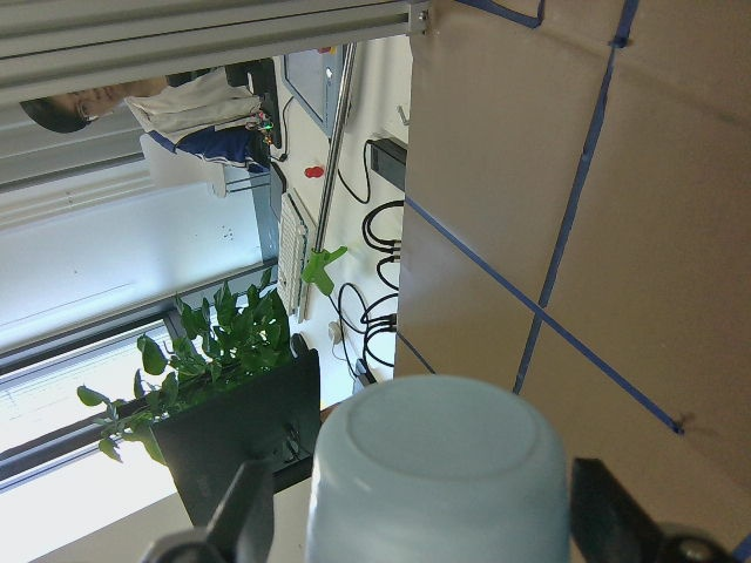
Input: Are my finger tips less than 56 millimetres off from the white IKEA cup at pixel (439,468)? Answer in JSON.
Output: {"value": true}
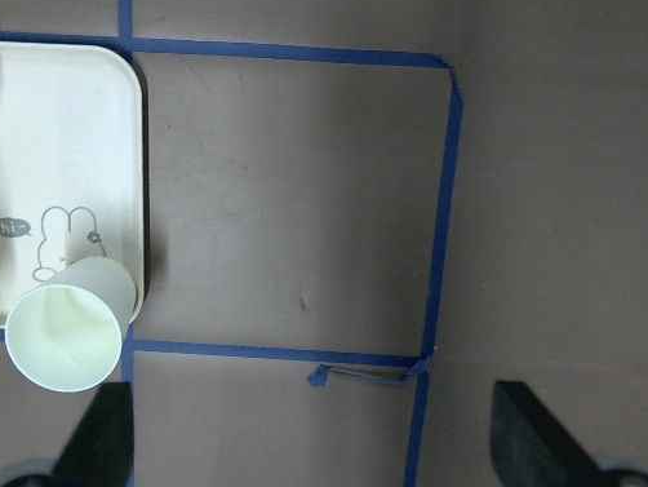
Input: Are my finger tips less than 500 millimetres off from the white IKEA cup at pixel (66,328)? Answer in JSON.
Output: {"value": true}
